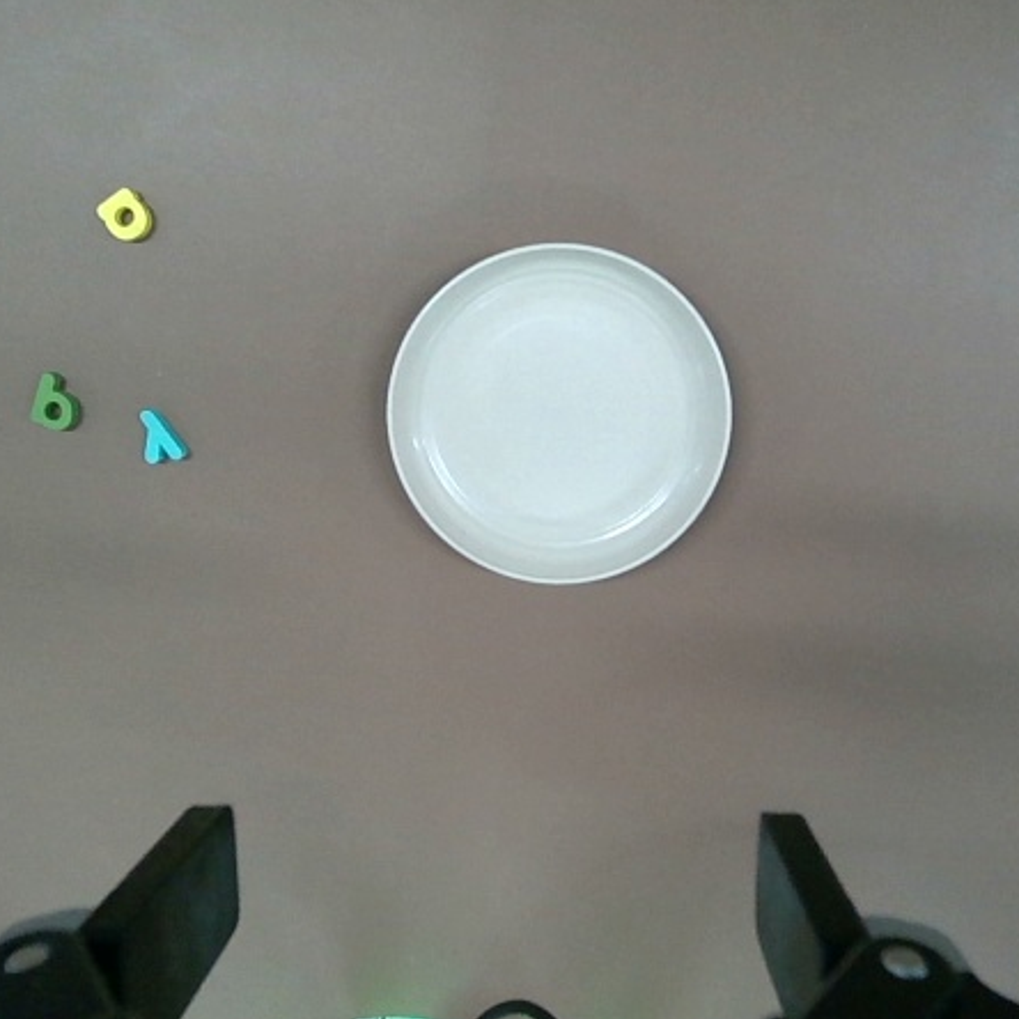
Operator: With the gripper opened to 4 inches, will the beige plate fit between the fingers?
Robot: No
